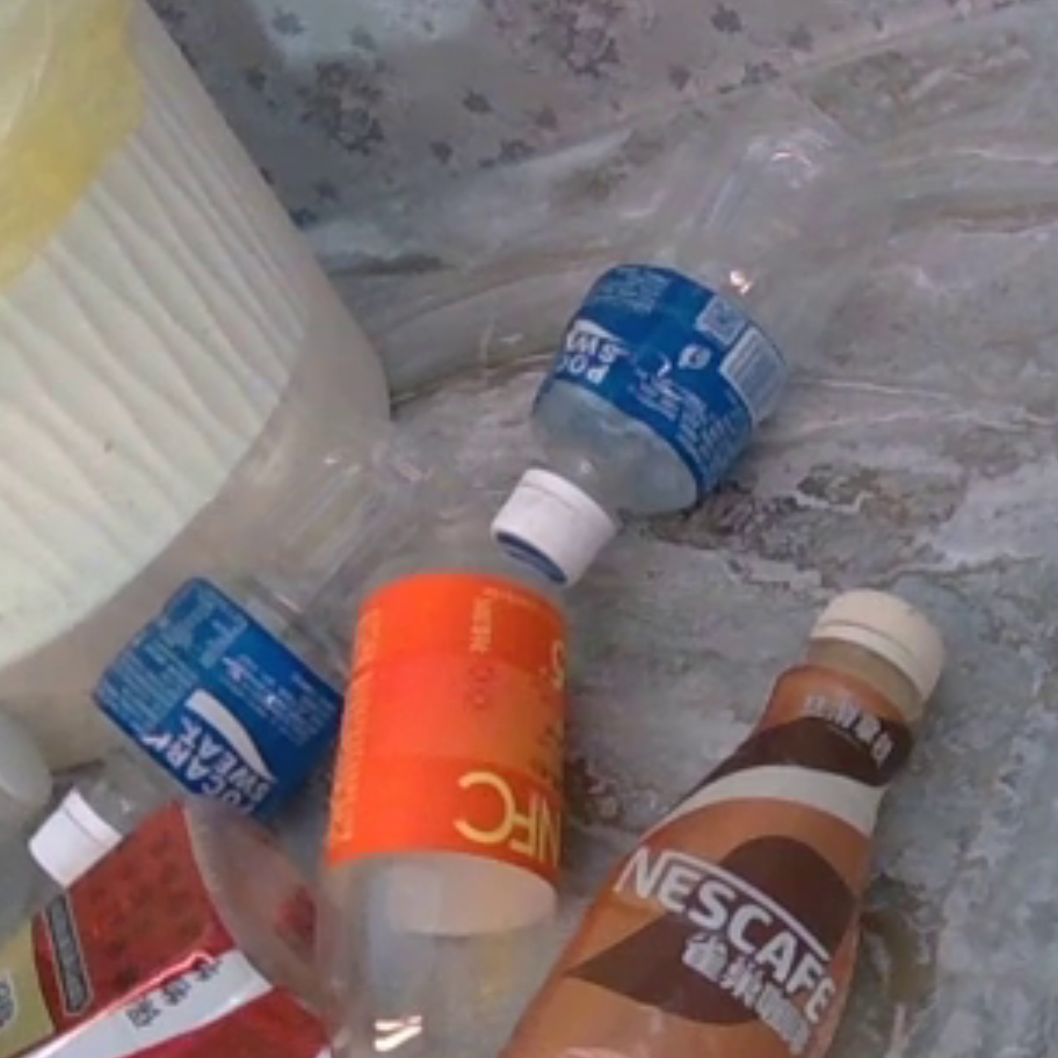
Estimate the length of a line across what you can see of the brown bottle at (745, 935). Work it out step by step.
Physical span: about 5.3 cm
Edges: (617, 871), (847, 986)
Apparent span = sqrt((847 - 617)^2 + (986 - 871)^2) = 257 px
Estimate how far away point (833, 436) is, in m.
0.41
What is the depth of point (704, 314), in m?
0.39
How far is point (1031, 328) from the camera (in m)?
0.41
